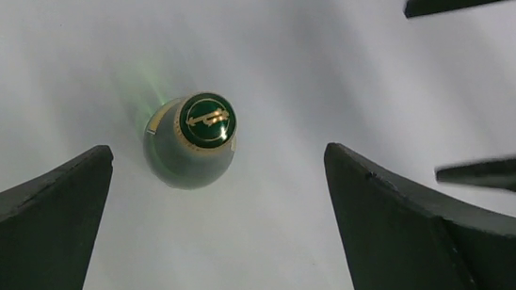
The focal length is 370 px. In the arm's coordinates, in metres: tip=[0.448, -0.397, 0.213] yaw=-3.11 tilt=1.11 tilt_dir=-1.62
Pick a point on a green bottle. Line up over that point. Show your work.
Green bottle: pixel (190, 133)
Where the gripper would land: (213, 154)
Gap right in the picture: about -0.011 m
Gap up in the picture: about 0.008 m
Picture right, in the arm's axes = (cos(yaw), sin(yaw)) = (cos(-3.11), sin(-3.11)) = (-1.000, -0.032)
Picture up, in the arm's axes = (-sin(yaw), cos(yaw)) = (0.032, -1.000)
Move = gap right * picture right + gap up * picture up = -0.011 * (-1.000, -0.032) + 0.008 * (0.032, -1.000) = (0.011, -0.008) m
Target = tip + move = (0.448, -0.397) + (0.011, -0.008) = (0.459, -0.405) m
Distance to move = sqrt(0.011^2 + (-0.008)^2) = 0.014 m
Lined up to begin with (within 0.02 m)? 0.014 < 0.02, so yes
